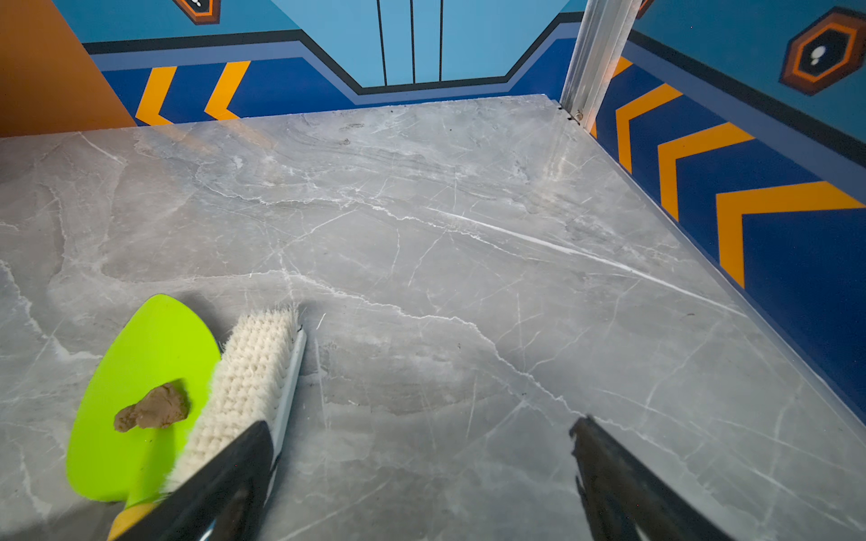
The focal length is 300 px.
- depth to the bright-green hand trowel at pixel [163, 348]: 7 inches
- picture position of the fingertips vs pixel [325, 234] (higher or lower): lower
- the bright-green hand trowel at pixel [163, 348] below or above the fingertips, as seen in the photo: above
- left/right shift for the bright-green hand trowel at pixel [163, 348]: left 6 inches
